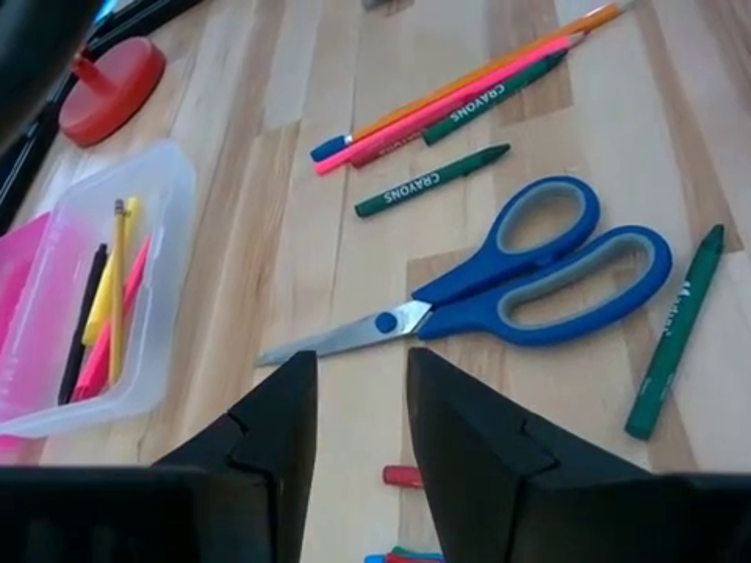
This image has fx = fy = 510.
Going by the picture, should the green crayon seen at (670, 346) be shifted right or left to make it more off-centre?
Right

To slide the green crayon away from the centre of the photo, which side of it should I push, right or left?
Left

